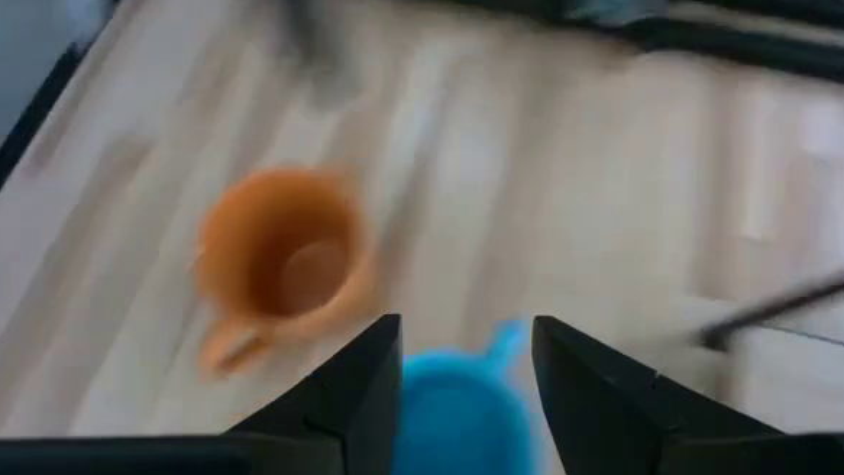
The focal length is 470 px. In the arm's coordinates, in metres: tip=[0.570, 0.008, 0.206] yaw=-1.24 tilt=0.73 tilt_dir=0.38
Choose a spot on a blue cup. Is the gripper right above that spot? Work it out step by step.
Blue cup: pixel (461, 429)
Spot straight below the gripper: (465, 402)
Offset right in the picture: about -0.003 m
Offset up in the picture: about -0.017 m
Picture right, in the arm's axes = (cos(yaw), sin(yaw)) = (cos(-1.24), sin(-1.24)) = (0.325, -0.946)
Picture up, in the arm's axes = (-sin(yaw), cos(yaw)) = (0.946, 0.325)
Move = offset right * picture right + offset up * picture up = -0.003 * (0.325, -0.946) + (-0.017) * (0.946, 0.325) = (-0.017, -0.003) m
Target = tip + move = (0.570, 0.008) + (-0.017, -0.003) = (0.553, 0.005) m
Length of the move = sqrt((-0.017)^2 + (-0.003)^2) = 0.017 m
Lined up (within 0.02 m)? 0.017 < 0.02, so yes
